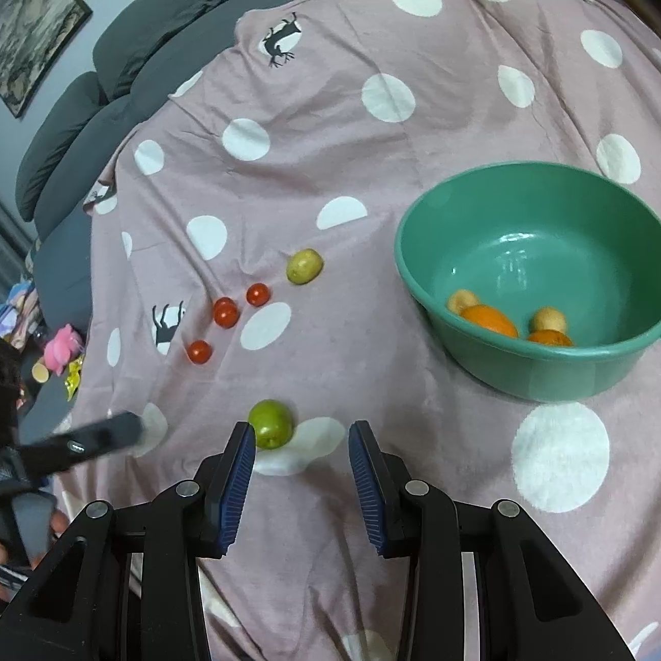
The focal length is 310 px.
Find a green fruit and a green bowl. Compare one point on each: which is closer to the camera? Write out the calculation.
Green fruit: pixel (304, 265), depth ≈ 35.3 cm
Green bowl: pixel (530, 237), depth ≈ 21.8 cm
Comparison: 21.8 < 35.3
Closer: green bowl
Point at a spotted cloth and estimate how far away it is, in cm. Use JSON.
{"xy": [276, 154], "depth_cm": 36.8}
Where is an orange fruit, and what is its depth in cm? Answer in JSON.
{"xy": [488, 318], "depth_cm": 16.8}
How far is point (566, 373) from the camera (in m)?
0.109
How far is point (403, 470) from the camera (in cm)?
9.0
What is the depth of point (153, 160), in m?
0.413
